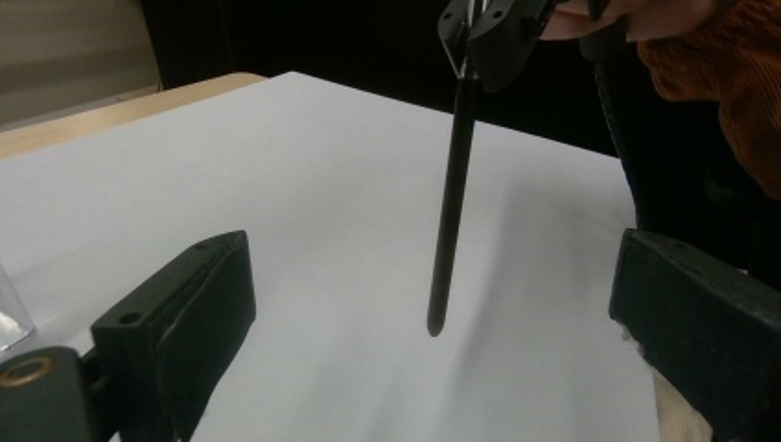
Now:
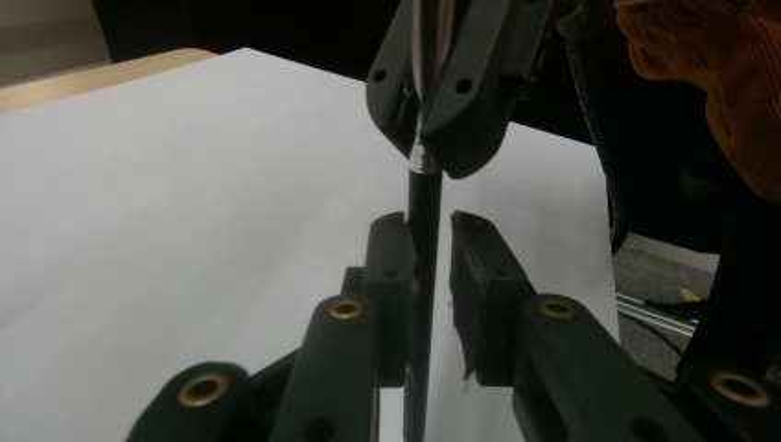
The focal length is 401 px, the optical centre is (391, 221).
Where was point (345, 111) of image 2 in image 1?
[385, 125]
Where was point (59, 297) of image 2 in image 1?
hidden
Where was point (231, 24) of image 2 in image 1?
[268, 48]
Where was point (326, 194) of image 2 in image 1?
[376, 198]
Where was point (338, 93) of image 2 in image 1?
[378, 111]
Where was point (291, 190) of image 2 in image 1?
[345, 195]
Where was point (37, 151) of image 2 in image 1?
[130, 163]
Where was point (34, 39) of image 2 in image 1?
[92, 68]
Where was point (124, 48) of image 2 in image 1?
[172, 73]
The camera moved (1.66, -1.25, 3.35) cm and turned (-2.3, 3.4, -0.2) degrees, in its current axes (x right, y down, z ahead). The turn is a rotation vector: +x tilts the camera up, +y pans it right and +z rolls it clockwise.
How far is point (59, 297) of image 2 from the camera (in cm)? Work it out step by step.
Same point in image 1: hidden, so can't triangulate
Depth ≈ 20.3 cm
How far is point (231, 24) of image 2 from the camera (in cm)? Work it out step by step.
Same point in image 1: (268, 48)
Lens distortion: small
With the camera's turn undone = (268, 48) rotated by (2.3, -3.4, 0.2) degrees = (240, 24)
Shift in x = 240 - 231 = 9 px, too small to triangulate
Depth ≈ 118.6 cm
